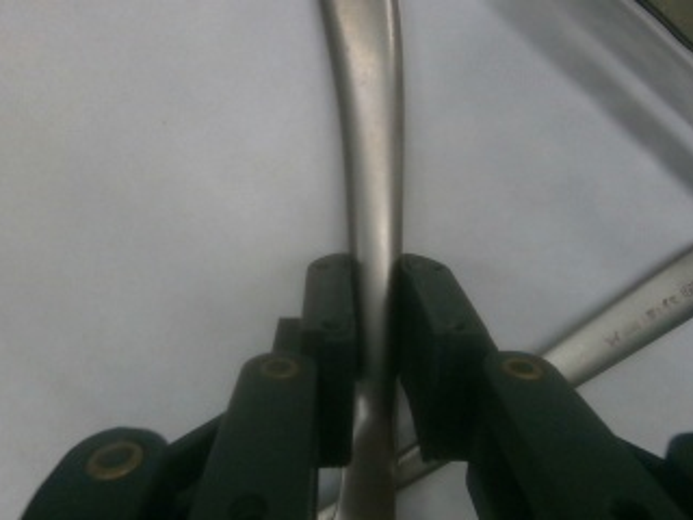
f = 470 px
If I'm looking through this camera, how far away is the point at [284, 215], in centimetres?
About 11.5 centimetres from the camera.

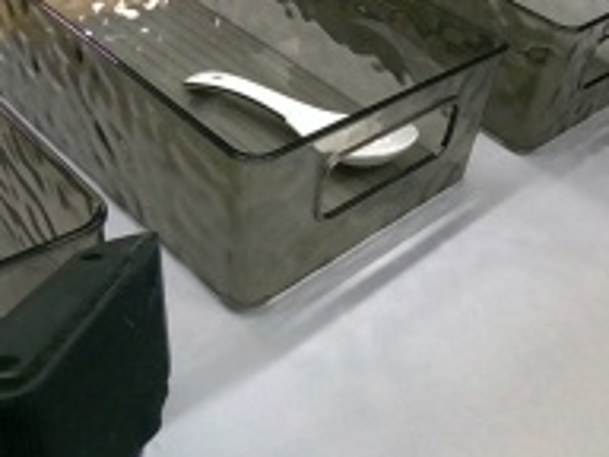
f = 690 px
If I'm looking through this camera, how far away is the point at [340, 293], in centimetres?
About 28.4 centimetres from the camera.

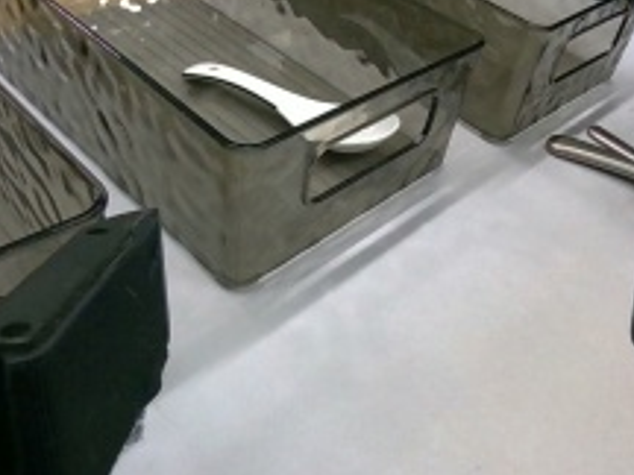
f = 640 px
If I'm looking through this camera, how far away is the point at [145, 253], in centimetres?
About 9.1 centimetres from the camera.

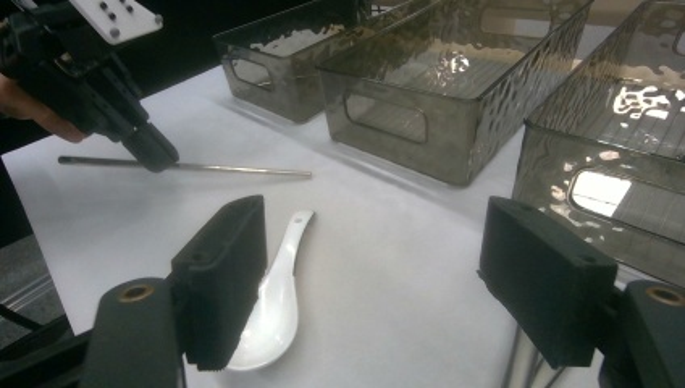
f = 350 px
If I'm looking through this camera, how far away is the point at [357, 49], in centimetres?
About 34.7 centimetres from the camera.

